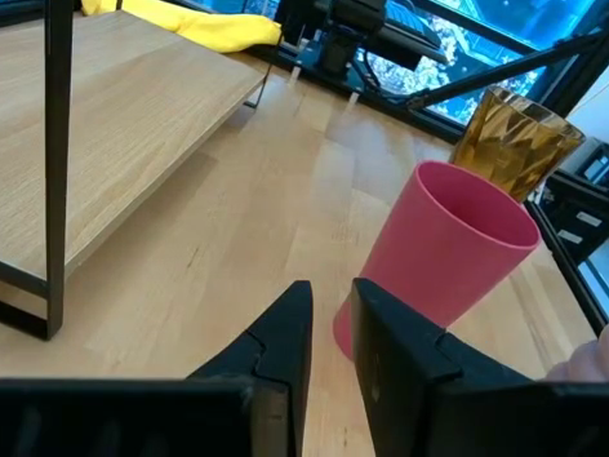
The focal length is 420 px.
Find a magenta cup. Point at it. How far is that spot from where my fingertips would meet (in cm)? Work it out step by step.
Where the fingertips would meet: at (331, 302), depth ≈ 11.0 cm
Magenta cup: at (459, 236), depth ≈ 20.4 cm
Ahead = object depth − fingertip depth = 20.4 − 11.0 = 9.4 cm
Right of the fingertips ≈ 7.2 cm
Down from the fingertips ≈ -1.5 cm
Straight-line distance = √(ahead² + right² + down²) = √(9.4² + 7.2² + (-1.5)²) = 11.9 cm
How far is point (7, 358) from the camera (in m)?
0.209
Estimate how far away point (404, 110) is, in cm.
72.8
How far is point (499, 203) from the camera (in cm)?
25.4
